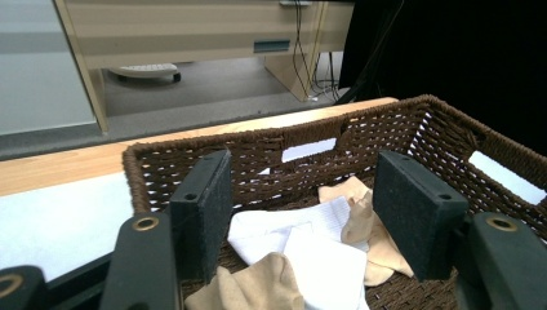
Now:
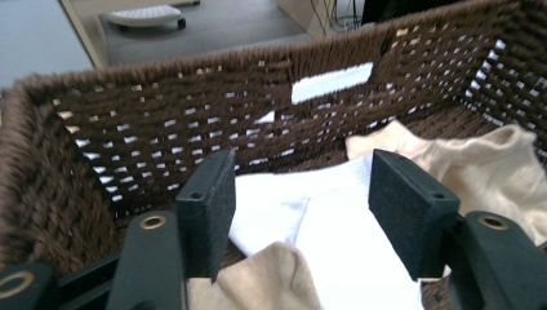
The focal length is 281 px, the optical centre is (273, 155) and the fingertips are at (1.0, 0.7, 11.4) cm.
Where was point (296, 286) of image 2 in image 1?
[283, 278]
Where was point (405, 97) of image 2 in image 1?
[360, 160]
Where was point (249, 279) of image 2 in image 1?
[251, 279]
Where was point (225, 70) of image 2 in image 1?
[242, 142]
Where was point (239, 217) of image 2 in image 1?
[242, 237]
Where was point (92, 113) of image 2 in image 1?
[161, 165]
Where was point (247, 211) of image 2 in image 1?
[248, 235]
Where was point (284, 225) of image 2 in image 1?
[274, 244]
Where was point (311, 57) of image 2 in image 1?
[295, 135]
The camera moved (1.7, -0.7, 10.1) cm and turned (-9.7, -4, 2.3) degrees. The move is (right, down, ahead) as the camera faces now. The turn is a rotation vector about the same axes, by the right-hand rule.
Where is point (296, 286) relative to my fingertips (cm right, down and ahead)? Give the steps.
Same point in image 1: (283, 278)
Lens distortion: small
Corrected for the turn = (283, 278) rotated by (9.7, 4, -2.3) degrees = (305, 224)
Disparity in y = 224 - 286 = -62 px
Pixels from centre = 224 - 155 = 69 px
Depth = (focal length × move down - pixels from centre × move ahead) / disparity = (281 × (-0.7) - 69 × 10.1) / (-62) = (-196.7 - 696.9) / (-62) = -893.6 / (-62) = 14.4 cm
Right of the camera = (x - centre x) × depth / focal length = (296 - 273) × 14.4 / 281 = 1.2 cm
Down from the camera = (y - centre y) × depth / focal length = (286 - 155) × 14.4 / 281 = 6.7 cm
From the fingertips = (right, down, depth) - fingertips = (1.2, 6.7, 14.4) - (1.0, 0.7, 11.4) = (0.2, 6.0, 3.0) cm
Is that point where the fingertips would close? no
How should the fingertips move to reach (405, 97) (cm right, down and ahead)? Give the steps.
Same point in image 1: (360, 160)
Lens distortion: small
Corrected for the turn = (360, 160) rotated by (9.7, 4, -2.3) degrees = (382, 108)
Disparity in x = 382 - 405 = -23 px
Pixels from centre = 382 - 273 = 109 px
Depth = (focal length × move right - pixels from centre × move ahead) / disparity = (281 × 1.7 - 109 × 10.1) / (-23) = (477.7 - 1100.9) / (-23) = -623.2 / (-23) = 27.1 cm
Right of the camera = (x - centre x) × depth / focal length = (405 - 273) × 27.1 / 281 = 12.7 cm
Down from the camera = (y - centre y) × depth / focal length = (97 - 155) × 27.1 / 281 = -5.6 cm
From the fingertips = (right, down, depth) - fingertips = (12.7, -5.6, 27.1) - (1.0, 0.7, 11.4) = (11.7, -6.3, 15.7) cm
Is that point where the fingertips would close? no
